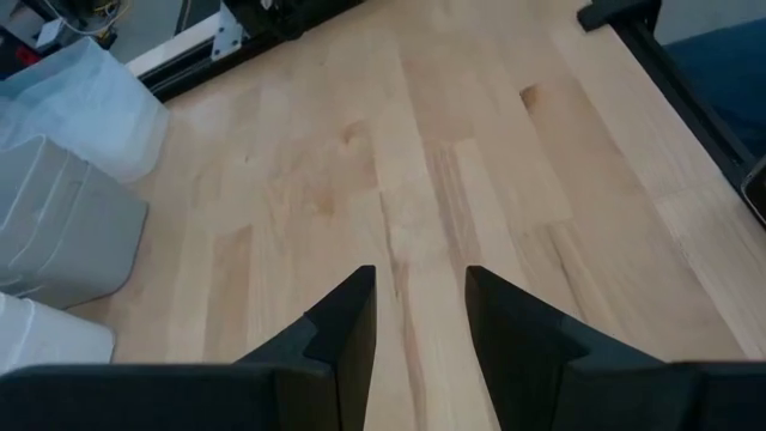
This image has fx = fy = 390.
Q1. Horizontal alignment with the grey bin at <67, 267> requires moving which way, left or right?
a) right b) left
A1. b) left

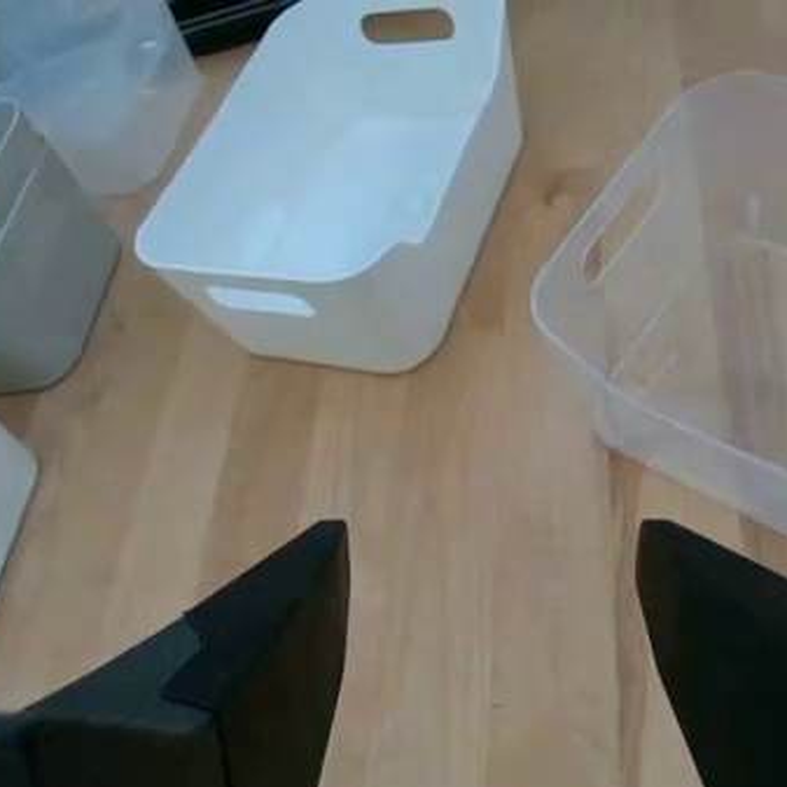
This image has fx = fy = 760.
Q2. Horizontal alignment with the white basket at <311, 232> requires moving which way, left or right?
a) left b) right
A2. a) left

